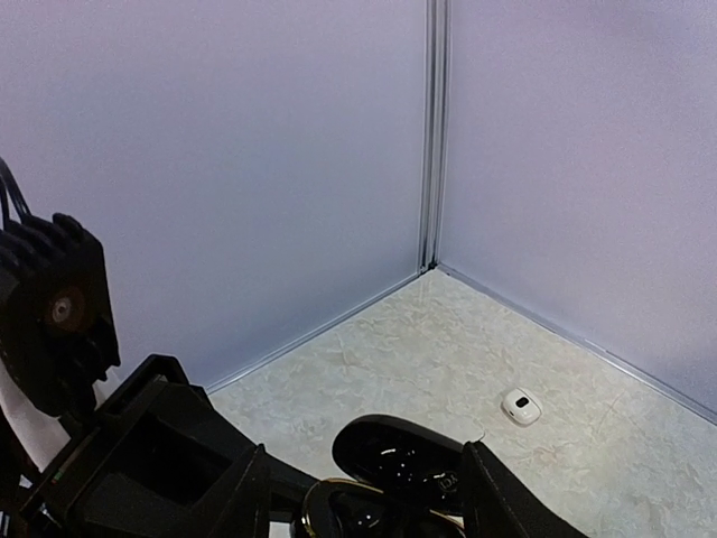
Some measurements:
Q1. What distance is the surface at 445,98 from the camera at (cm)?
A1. about 62.5 cm

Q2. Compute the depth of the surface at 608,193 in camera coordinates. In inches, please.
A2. about 18.4 in

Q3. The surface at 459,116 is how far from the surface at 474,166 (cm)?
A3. about 9.4 cm

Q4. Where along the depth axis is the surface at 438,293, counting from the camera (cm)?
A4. about 69.6 cm

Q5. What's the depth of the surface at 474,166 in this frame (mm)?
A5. about 641 mm

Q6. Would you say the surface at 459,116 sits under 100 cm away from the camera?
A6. yes

